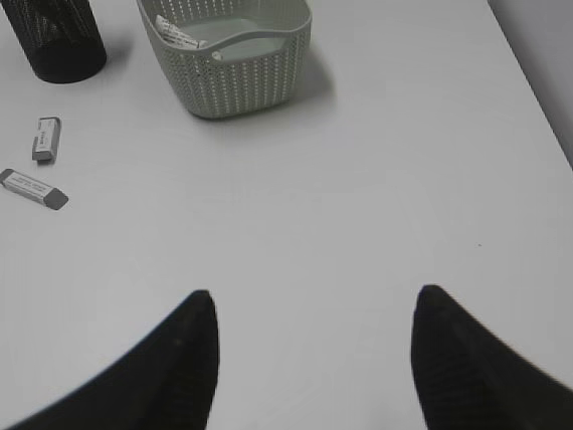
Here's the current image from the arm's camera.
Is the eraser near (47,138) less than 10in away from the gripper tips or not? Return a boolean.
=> false
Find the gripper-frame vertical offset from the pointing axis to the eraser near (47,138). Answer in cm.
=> Go 4.6cm down.
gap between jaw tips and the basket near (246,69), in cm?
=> Around 37.0cm, I'd say.
